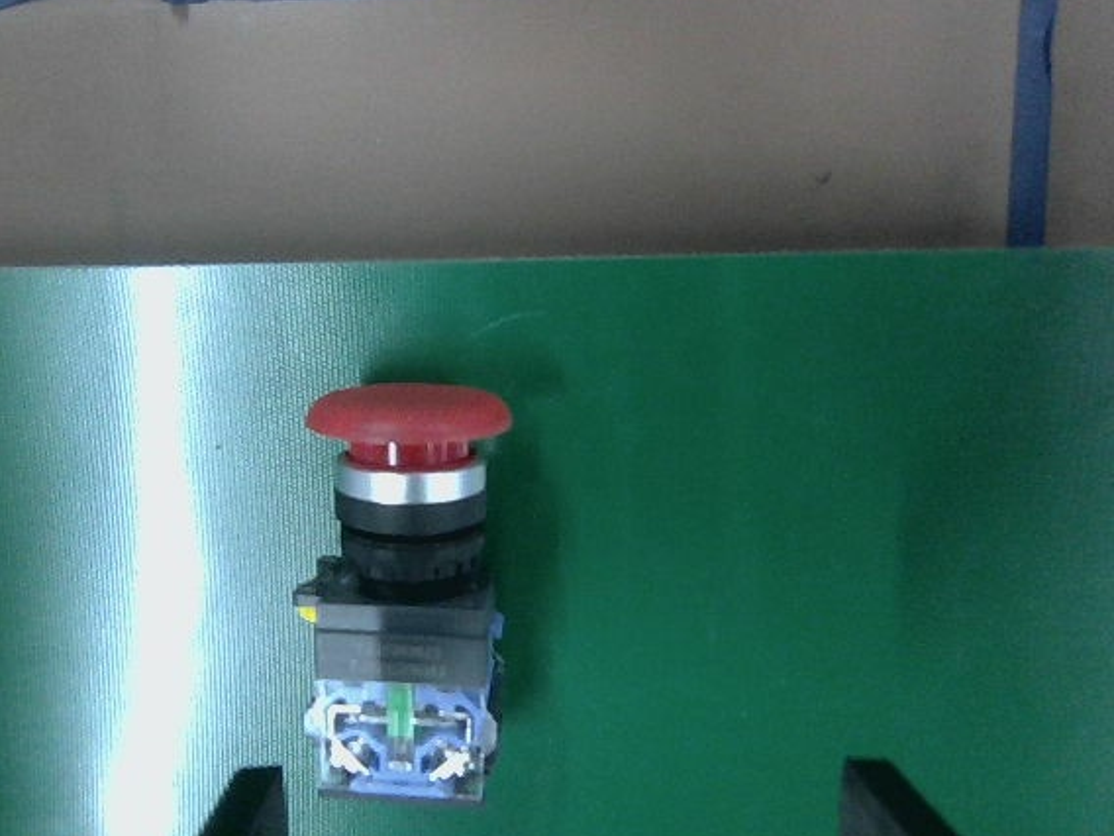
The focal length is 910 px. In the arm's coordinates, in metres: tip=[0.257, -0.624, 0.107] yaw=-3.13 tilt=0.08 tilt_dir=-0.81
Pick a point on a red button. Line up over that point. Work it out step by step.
Red button: at (393, 424)
Where the gripper would land: (554, 708)
Error right in the picture ≈ -0.029 m
Error up in the picture ≈ 0.063 m
Picture right, in the arm's axes = (cos(yaw), sin(yaw)) = (cos(-3.13), sin(-3.13)) = (-1.000, -0.012)
Picture up, in the arm's axes = (-sin(yaw), cos(yaw)) = (0.012, -1.000)
Move = error right · picture right + error up · picture up = -0.029 · (-1.000, -0.012) + 0.063 · (0.012, -1.000) = (0.030, -0.063) m
Target = tip + move = (0.257, -0.624) + (0.030, -0.063) = (0.287, -0.687) m
Distance to move = √(0.030² + (-0.063)²) = 0.070 m
Lined up to begin with (within 0.02 m)? 0.070 ≥ 0.02, so no
